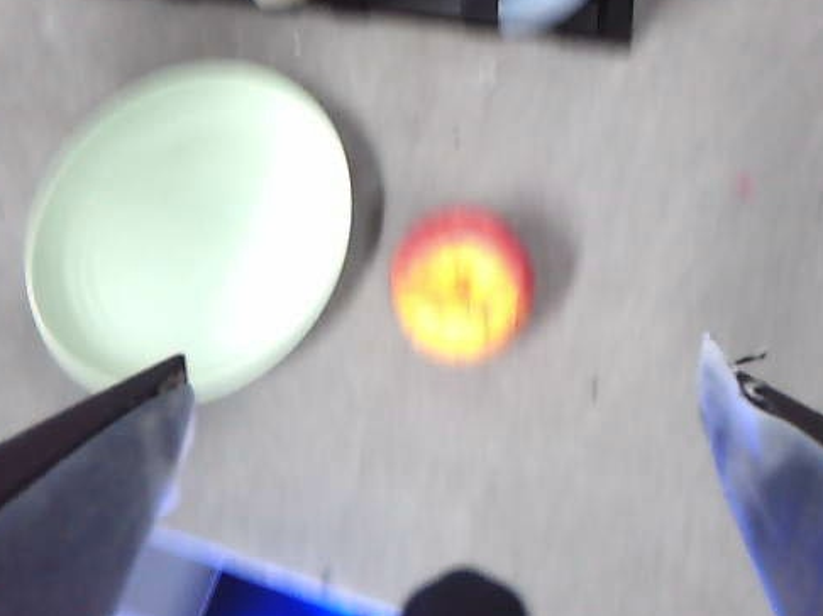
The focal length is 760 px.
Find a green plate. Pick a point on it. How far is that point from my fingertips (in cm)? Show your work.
Where the fingertips would meet: at (451, 376), depth ≈ 13.4 cm
Green plate: at (188, 227), depth ≈ 46.1 cm
Forward = object depth - fingertip depth = 46.1 - 13.4 = 32.7 cm
Right of the fingertips ≈ -15.8 cm
Down from the fingertips ≈ -2.7 cm
Total distance = √(forward² + right² + down²) = √(32.7² + (-15.8)² + (-2.7)²) = 36.4 cm
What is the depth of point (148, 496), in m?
0.113
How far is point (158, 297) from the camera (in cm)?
44.9
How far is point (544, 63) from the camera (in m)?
0.446
